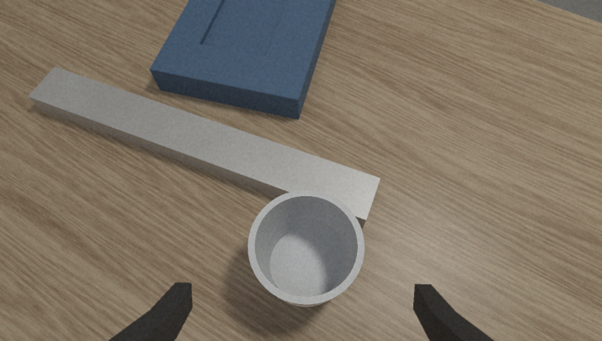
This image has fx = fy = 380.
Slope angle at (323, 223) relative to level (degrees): 83°
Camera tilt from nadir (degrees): 27°
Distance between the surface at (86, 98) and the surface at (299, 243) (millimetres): 183 mm
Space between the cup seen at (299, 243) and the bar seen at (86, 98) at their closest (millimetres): 9 mm
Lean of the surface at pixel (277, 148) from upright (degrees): 90°
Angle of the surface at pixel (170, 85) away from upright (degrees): 0°
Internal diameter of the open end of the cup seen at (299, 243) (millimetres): 51 mm
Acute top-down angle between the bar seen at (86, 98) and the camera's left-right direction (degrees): 22°
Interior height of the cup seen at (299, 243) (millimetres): 41 mm
